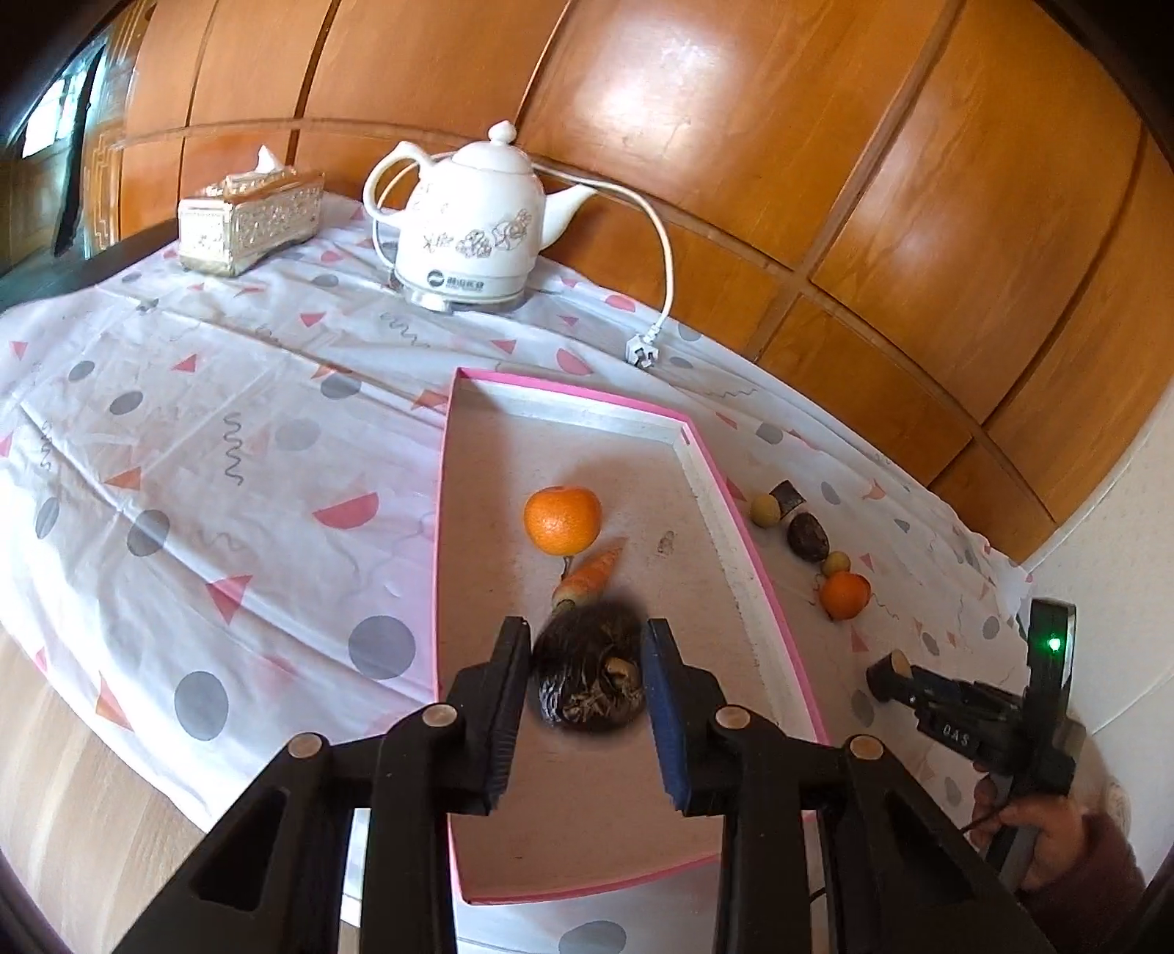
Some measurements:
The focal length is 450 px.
What depth does the camera see the white kettle at? [centimetres]

around 33.8 cm

I'm curious how wide the orange at pixel 564,518 is. [centimetres]

around 3.9 cm

